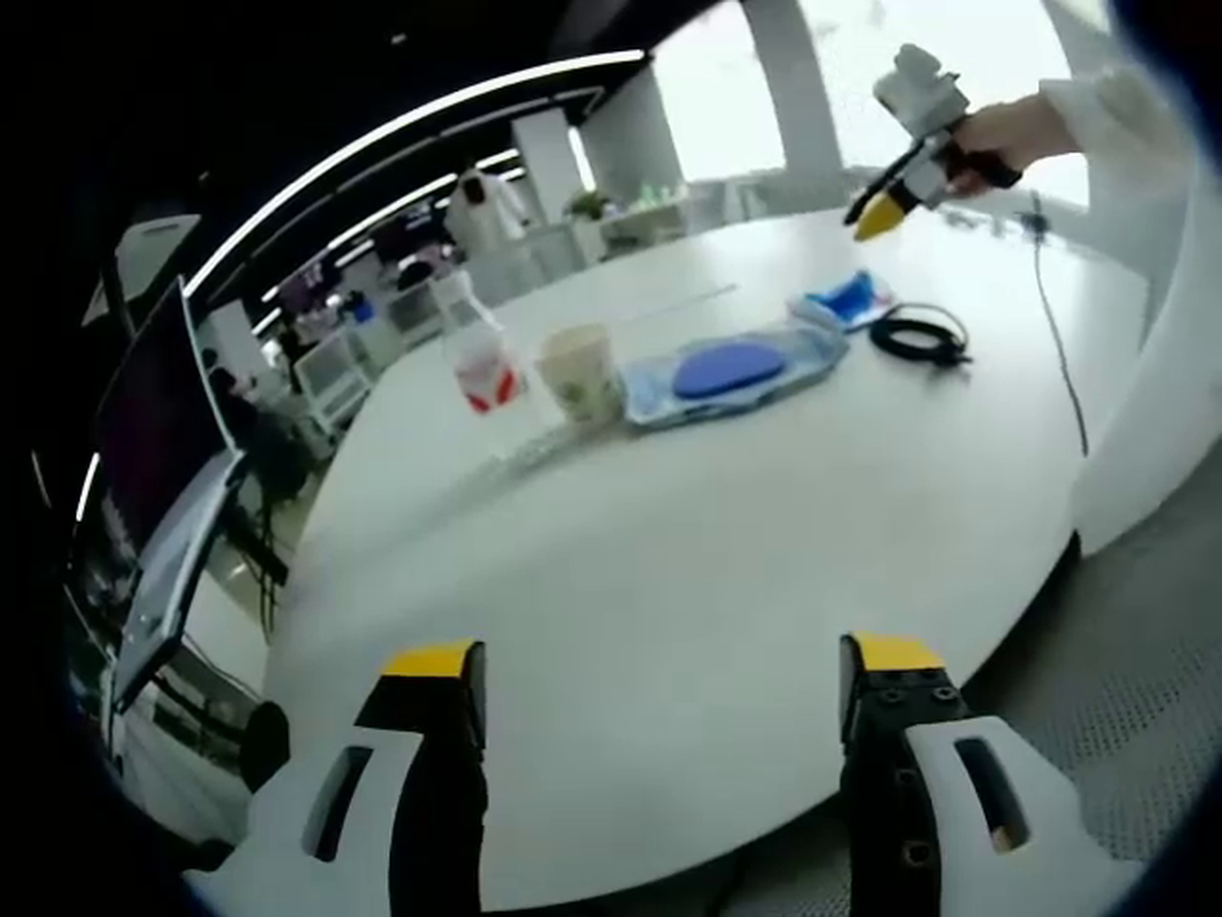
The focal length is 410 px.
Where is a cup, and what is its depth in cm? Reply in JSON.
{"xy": [575, 363], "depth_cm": 32.2}
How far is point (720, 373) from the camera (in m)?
0.37
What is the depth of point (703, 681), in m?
0.18
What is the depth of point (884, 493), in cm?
23.0
